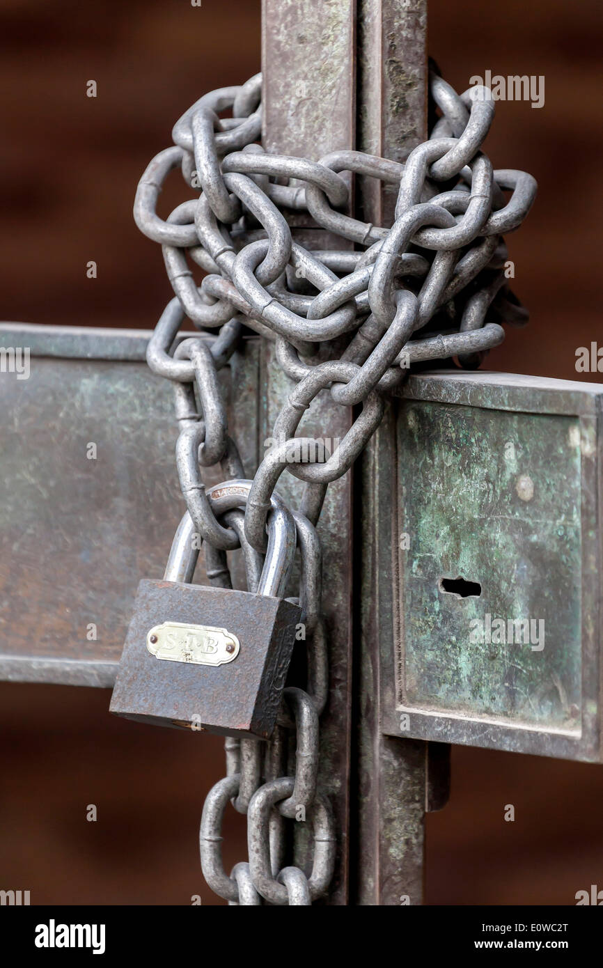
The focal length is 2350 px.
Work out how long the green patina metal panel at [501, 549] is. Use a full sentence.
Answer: Physically, the green patina metal panel at [501, 549] is about 0.10 meters in length.
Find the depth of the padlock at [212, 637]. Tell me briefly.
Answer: The depth of the padlock at [212, 637] is 0.76 meters.
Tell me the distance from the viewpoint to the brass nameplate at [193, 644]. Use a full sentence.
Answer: The photo places the brass nameplate at [193, 644] at a depth of 0.77 meters.
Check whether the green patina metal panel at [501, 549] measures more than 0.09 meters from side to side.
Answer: no
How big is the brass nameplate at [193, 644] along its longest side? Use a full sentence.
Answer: The longest side of the brass nameplate at [193, 644] is approximately 0.03 meters.
